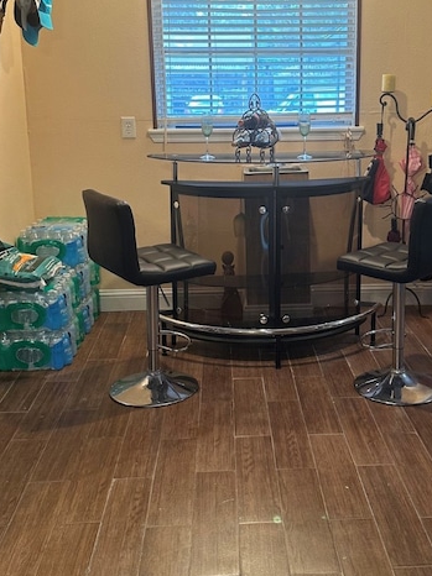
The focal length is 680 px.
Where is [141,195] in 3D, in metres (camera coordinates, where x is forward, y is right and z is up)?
(4.21, -0.45, 0.57)

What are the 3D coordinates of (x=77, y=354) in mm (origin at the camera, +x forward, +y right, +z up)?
(3773, -733, -343)

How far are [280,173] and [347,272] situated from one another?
0.73 meters

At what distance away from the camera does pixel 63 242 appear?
3710 millimetres

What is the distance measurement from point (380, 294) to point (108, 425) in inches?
82.1

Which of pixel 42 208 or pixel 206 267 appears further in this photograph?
pixel 42 208

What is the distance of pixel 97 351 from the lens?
3.80 metres

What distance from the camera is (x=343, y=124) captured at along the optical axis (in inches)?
161

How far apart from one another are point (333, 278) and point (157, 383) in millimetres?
1123

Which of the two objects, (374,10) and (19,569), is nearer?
(19,569)

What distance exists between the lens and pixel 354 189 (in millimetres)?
3577

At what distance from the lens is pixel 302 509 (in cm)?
239

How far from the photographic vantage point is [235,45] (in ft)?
13.1

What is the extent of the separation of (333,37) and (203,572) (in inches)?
121

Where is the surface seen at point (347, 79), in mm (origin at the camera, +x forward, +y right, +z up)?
(4020, 805, 1283)

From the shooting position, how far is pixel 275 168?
3.33 metres

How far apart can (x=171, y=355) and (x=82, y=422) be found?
80cm

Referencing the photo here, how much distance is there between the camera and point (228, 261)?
371cm

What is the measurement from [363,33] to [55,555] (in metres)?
3.19

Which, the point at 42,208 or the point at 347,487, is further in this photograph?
the point at 42,208

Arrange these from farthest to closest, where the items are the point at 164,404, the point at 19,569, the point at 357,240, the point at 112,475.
1. the point at 357,240
2. the point at 164,404
3. the point at 112,475
4. the point at 19,569

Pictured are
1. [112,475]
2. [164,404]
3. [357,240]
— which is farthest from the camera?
[357,240]

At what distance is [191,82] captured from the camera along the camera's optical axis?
13.3ft
